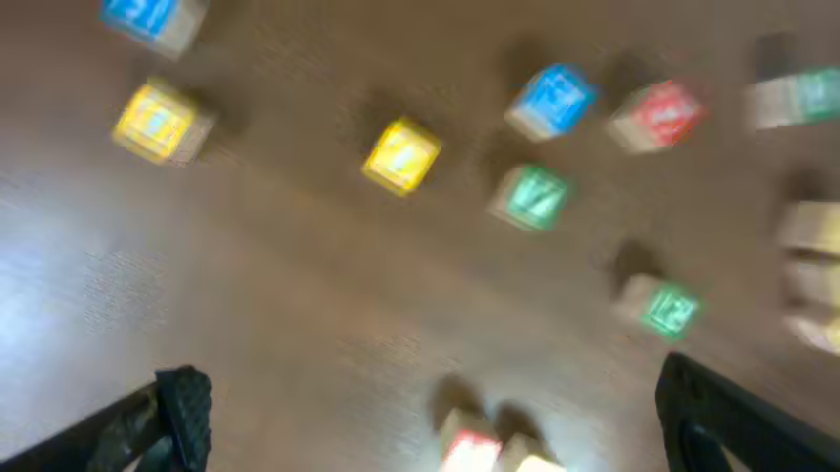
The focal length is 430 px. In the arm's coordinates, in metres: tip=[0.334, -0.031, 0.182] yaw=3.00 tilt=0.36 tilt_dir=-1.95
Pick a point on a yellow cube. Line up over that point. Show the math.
Yellow cube: pixel (407, 151)
Where the gripper would land: (394, 257)
Gap right in the image ≈ 0.007 m
Gap up in the image ≈ 0.068 m
Image right, in the arm's axes = (cos(yaw), sin(yaw)) = (cos(3.00), sin(3.00)) = (-0.990, 0.141)
Image up, in the arm's axes = (-sin(yaw), cos(yaw)) = (-0.141, -0.990)
Move = gap right × image right + gap up × image up = 0.007 × (-0.990, 0.141) + 0.068 × (-0.141, -0.990) = (-0.017, -0.066) m
New position = tip + move = (0.334, -0.031) + (-0.017, -0.066) = (0.317, -0.097) m
Length of the move = √((-0.017)² + (-0.066)²) = 0.068 m
Lined up to begin with (within 0.02 m)? 0.068 ≥ 0.02, so no
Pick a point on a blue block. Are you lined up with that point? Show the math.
Blue block: pixel (141, 25)
Where the gripper would land: (394, 257)
Gap right in the image ≈ -0.137 m
Gap up in the image ≈ 0.132 m
Image right, in the arm's axes = (cos(yaw), sin(yaw)) = (cos(3.00), sin(3.00)) = (-0.990, 0.141)
Image up, in the arm's axes = (-sin(yaw), cos(yaw)) = (-0.141, -0.990)
Move = gap right × image right + gap up × image up = -0.137 × (-0.990, 0.141) + 0.132 × (-0.141, -0.990) = (0.117, -0.150) m
New position = tip + move = (0.334, -0.031) + (0.117, -0.150) = (0.451, -0.181) m
Length of the move = √(0.117² + (-0.150)²) = 0.190 m
Lined up (within 0.02 m)? 0.190 ≥ 0.02, so no
